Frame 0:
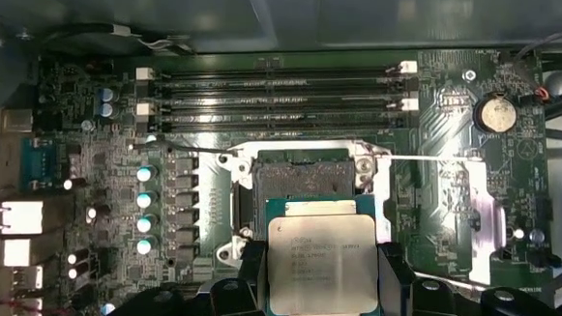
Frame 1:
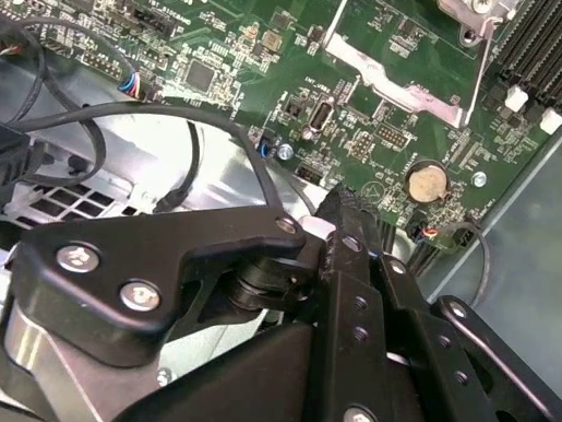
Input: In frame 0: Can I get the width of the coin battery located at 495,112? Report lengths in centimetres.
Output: 2.4 cm
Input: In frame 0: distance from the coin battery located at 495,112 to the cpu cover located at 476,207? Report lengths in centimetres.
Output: 6.7 cm
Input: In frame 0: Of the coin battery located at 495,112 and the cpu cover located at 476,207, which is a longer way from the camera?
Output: the coin battery
